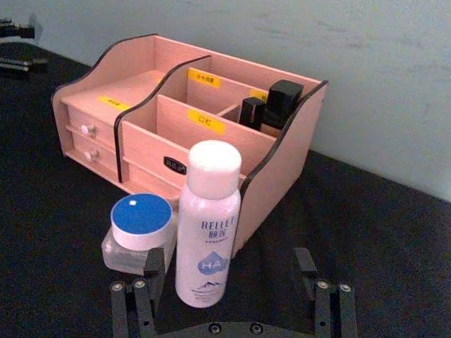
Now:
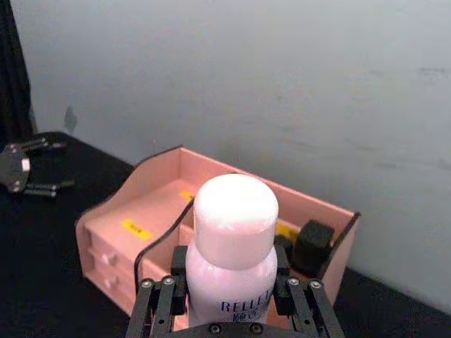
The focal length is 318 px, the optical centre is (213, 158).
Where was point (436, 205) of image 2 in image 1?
[395, 81]
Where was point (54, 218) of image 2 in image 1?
[27, 112]
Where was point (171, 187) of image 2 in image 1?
[146, 75]
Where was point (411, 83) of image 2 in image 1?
out of view
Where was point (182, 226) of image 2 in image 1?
[159, 95]
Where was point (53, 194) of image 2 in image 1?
[25, 69]
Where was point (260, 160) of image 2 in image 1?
[235, 52]
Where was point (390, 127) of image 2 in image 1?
[360, 5]
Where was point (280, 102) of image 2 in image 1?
out of view
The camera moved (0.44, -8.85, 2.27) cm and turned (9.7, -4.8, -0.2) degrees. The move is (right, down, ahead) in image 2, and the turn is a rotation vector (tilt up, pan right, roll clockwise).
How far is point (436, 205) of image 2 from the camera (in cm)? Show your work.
Same point in image 1: (395, 81)
Lens distortion: small
With the camera's turn undone = (395, 81) rotated by (-9.7, 4.8, 0.2) degrees = (427, 134)
Shift in y = 134 - 205 = -71 px
Pixels from centre = 134 - 158 = -24 px
Depth = (focal length * move down - pixels from centre * move ahead) / shift = (318 * (-8.85) - (-24) * 2.27) / (-71) = (-2814.3 - (-54.48)) / (-71) = -2759.82 / (-71) = 38.9 cm
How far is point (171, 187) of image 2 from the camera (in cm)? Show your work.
Same point in image 1: (146, 75)
Lens distortion: small
With the camera's turn undone = (146, 75) rotated by (-9.7, 4.8, 0.2) degrees = (175, 131)
Shift in y = 131 - 187 = -56 px
Pixels from centre = 131 - 158 = -27 px
Depth = (focal length * move down - pixels from centre * move ahead) / shift = (318 * (-8.85) - (-27) * 2.27) / (-56) = (-2814.3 - (-61.29)) / (-56) = -2753.01 / (-56) = 49.2 cm
